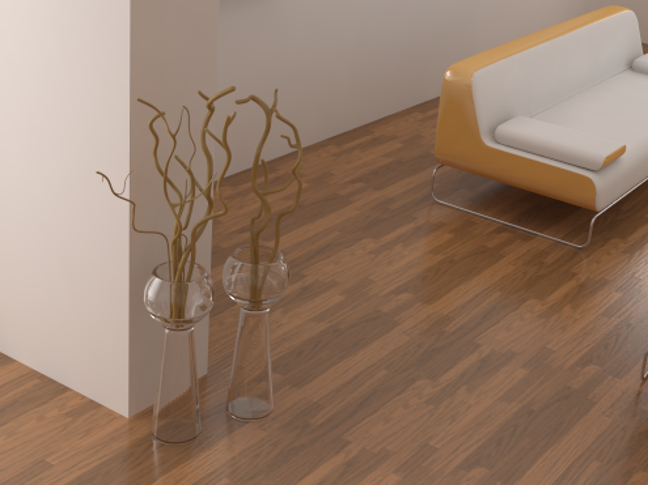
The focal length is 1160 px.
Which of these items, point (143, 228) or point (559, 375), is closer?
point (143, 228)

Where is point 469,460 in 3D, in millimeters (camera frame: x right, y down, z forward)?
(444, 665, 3546)

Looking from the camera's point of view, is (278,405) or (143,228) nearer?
(143,228)

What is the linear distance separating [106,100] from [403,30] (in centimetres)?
332

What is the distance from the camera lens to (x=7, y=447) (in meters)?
3.50

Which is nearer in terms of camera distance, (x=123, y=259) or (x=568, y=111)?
(x=123, y=259)

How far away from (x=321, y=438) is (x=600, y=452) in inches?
34.4

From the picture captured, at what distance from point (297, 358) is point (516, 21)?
405cm

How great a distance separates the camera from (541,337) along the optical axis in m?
4.27

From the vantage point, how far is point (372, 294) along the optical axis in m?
4.50

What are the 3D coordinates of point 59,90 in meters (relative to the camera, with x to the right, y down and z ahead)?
(-0.75, -0.44, 3.40)

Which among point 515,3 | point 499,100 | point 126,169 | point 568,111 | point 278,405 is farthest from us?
point 515,3

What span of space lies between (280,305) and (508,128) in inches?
56.2

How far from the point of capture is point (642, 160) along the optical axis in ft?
17.2

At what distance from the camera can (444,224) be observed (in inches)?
203

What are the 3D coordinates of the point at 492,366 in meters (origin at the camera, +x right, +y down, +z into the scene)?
(0.59, 0.44, 4.06)

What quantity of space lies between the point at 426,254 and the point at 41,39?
2.03 meters

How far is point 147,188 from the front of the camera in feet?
11.1

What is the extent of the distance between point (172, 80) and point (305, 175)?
89.4 inches

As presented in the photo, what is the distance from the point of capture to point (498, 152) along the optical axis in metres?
5.09

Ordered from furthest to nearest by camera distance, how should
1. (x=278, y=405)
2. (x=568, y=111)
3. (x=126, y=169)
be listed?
(x=568, y=111) > (x=278, y=405) > (x=126, y=169)

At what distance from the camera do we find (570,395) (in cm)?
391

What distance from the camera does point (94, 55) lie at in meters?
3.26
